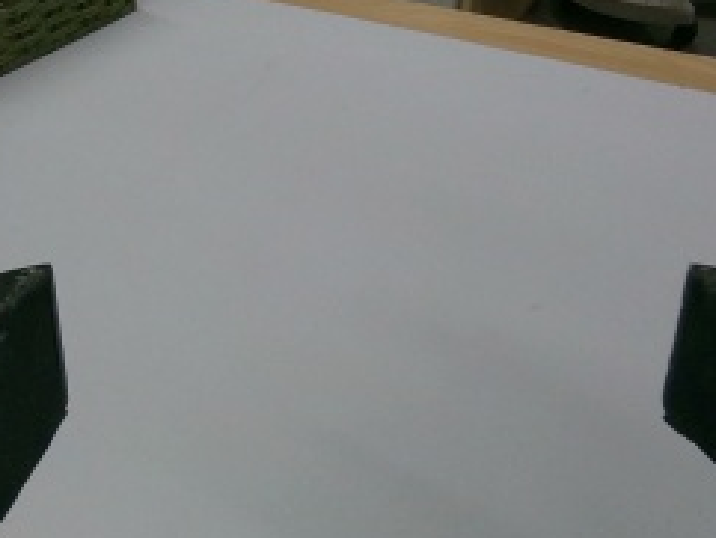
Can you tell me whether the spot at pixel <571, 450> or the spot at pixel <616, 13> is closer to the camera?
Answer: The spot at pixel <571, 450> is closest.
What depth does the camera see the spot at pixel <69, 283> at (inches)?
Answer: Close to 11.5 in.
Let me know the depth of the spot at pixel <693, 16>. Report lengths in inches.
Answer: 66.3 in, roughly.
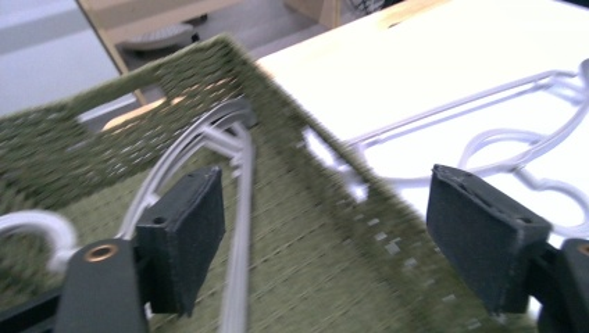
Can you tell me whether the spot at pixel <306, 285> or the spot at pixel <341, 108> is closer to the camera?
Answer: The spot at pixel <306, 285> is closest.
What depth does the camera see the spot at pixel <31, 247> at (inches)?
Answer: Close to 10.7 in.
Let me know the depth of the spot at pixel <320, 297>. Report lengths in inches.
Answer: 9.7 in, roughly.
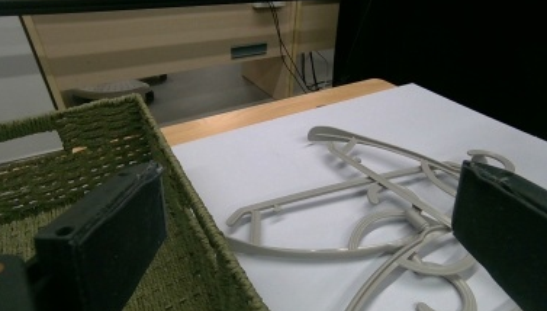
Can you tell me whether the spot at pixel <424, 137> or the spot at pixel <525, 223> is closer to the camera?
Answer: The spot at pixel <525, 223> is closest.
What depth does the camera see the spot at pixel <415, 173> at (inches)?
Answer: Close to 17.2 in.
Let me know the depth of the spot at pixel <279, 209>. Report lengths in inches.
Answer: 14.7 in, roughly.
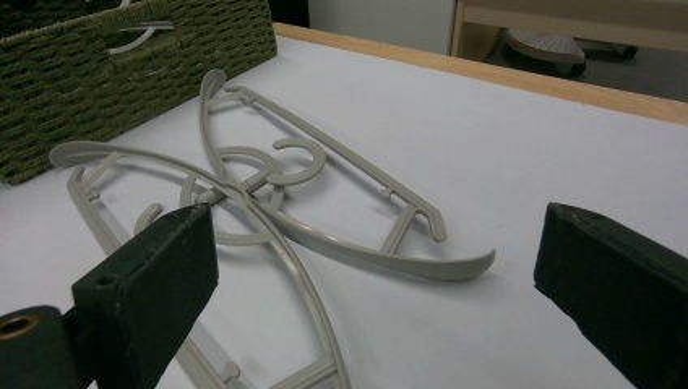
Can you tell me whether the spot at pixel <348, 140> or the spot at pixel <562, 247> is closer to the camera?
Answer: The spot at pixel <562, 247> is closest.
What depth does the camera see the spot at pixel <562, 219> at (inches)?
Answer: Close to 3.3 in.
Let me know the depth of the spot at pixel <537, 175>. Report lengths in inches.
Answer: 12.2 in, roughly.
